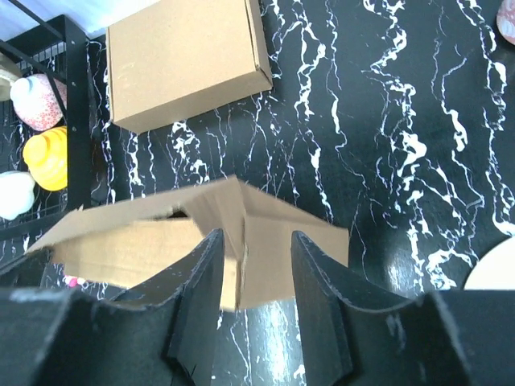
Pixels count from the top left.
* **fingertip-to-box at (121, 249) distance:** 20.5 cm
